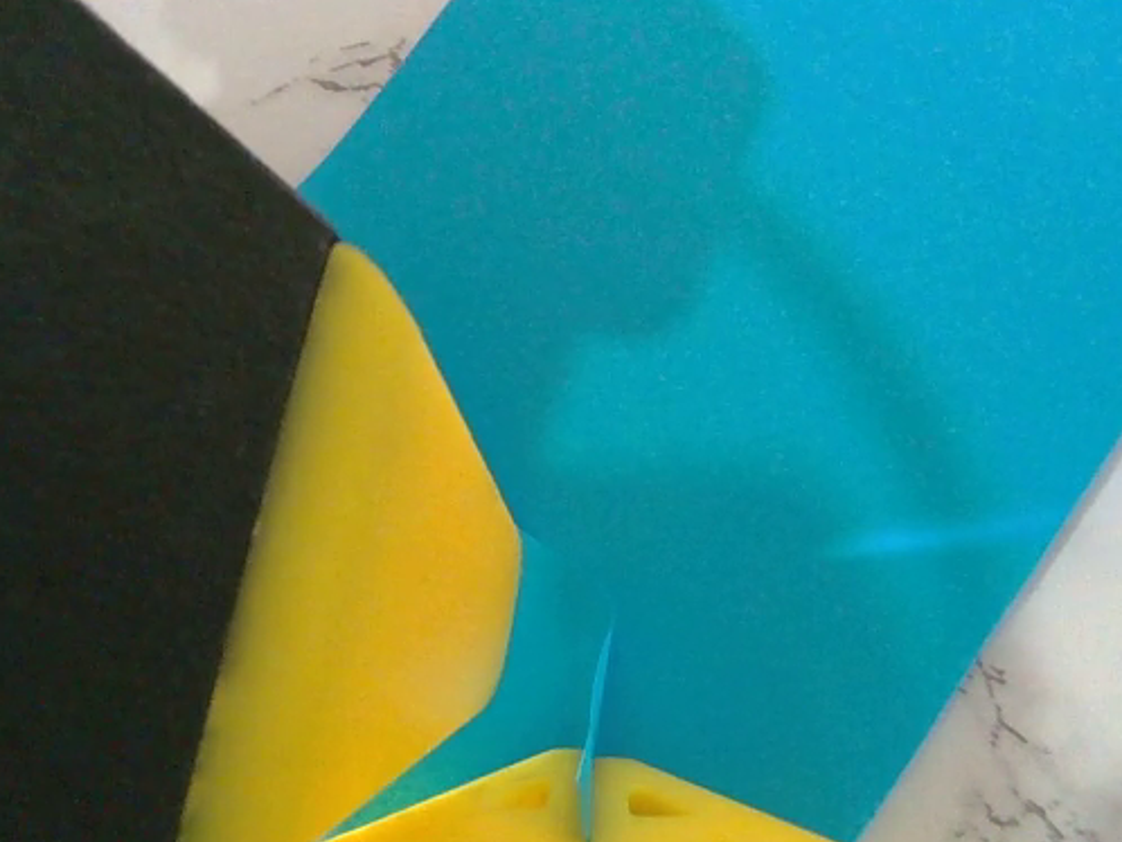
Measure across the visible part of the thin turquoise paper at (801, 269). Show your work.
Physical span ≈ 9.9 cm
Endpoints: (433, 29), (1101, 465)
Apparent span = √((1101 − 433)² + (465 − 29)²) = 798 px
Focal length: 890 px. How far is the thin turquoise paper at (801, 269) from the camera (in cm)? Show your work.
Distance = focal length × physical span ÷ apparent span = 890 × 9.9 ÷ 798 = 11.0 cm
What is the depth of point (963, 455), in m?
0.10
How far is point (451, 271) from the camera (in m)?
0.11
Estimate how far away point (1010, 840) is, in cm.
9.0
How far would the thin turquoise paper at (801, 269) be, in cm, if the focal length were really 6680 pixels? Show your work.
Distance = focal length × physical span ÷ apparent span = 6680 × 9.9 ÷ 798 = 82.9 cm
